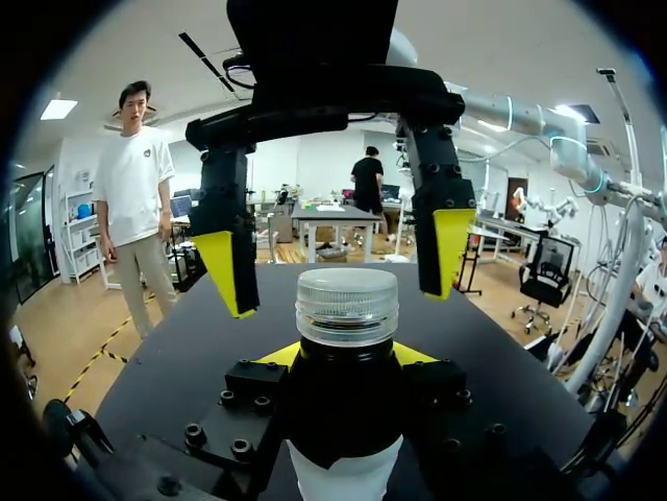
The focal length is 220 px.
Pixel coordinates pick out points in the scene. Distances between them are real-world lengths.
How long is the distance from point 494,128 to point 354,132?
280.7 centimetres

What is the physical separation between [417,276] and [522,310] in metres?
2.449

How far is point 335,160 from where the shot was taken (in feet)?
13.820

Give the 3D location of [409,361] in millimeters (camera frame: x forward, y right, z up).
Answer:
(81, 28, -43)

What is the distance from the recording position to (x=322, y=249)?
2480mm

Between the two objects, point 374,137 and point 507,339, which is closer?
point 507,339

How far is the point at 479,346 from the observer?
30.8cm

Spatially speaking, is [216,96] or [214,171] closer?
[214,171]

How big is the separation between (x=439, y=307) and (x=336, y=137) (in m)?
4.472

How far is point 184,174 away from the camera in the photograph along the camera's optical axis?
3799 mm

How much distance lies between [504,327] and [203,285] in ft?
7.888

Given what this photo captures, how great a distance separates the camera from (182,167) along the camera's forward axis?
12.265ft

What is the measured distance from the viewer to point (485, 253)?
3.840 m

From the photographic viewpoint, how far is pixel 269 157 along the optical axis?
4.002 meters

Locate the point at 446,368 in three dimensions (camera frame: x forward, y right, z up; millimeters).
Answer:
(69, 40, -42)

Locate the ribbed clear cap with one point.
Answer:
(347, 306)

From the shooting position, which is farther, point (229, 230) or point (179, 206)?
point (179, 206)

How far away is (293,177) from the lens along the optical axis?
4.180 m
